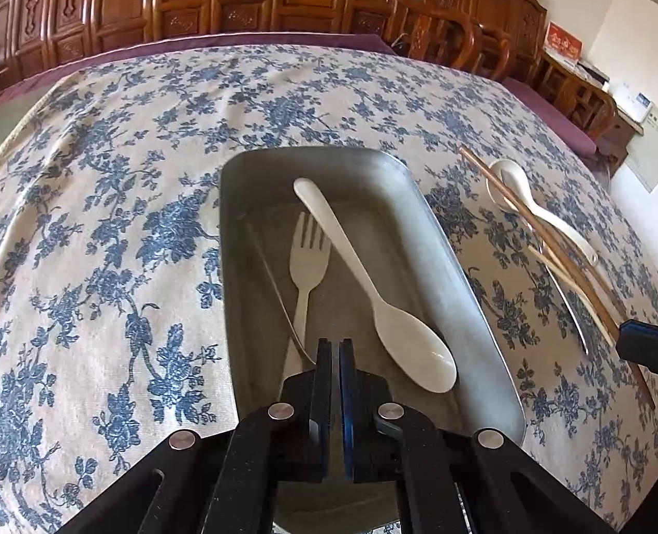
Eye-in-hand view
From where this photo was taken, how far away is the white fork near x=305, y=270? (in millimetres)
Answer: 203 mm.
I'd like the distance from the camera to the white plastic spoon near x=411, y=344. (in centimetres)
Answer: 17.6 cm.
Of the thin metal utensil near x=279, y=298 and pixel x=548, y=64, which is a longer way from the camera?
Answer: Pixel x=548, y=64.
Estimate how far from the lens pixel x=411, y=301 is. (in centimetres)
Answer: 20.9 cm.
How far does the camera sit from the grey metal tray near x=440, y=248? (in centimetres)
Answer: 17.7 cm.
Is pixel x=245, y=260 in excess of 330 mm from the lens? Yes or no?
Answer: No.
